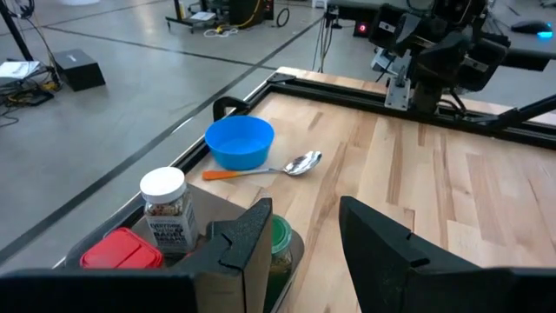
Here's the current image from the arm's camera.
In the image from the wrist camera, what shift lines the gripper up on the red-lidded tub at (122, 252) in millimetres? Just the number. Count right and down as positive.
=> [-156, 112]
Can you tell me the distance from the gripper's fingers to the spoon in millimetres? Just the number.
=> 374
Give the along-axis distance from the fingertip plane to the white-capped spice jar at (166, 209). (Unit: millimetres) Just the number.
=> 161
In the gripper frame, what is the left/right and up/down move toward the green-capped jar at (281, 239) in millimetres? Just the number. Positive means right and down.
=> [-10, 92]
find the forward offset of the red-lidded tub from the fingertips along the approach axis
(Unit: millimetres) Just the number.
=> 114
Measured only along the gripper's pointing direction, how far away from the fingertips is the blue bowl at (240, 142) in millimetres? Just the number.
=> 411
Estimate how far the blue bowl sits to the left or right of the gripper tips. (Unit: millimetres) Just the number. Use signs: + is right.
=> -87
